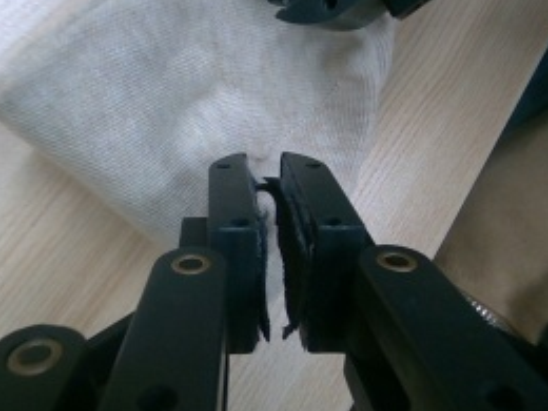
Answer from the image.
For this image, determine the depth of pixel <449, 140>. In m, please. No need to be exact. 0.17 meters
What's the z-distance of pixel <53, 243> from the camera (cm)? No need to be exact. 12 centimeters
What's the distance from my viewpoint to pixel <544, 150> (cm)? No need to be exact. 21 centimeters
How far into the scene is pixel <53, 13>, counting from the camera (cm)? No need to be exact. 12 centimeters
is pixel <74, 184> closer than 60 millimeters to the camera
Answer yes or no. no
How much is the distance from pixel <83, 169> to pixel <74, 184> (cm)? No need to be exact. 2 centimeters
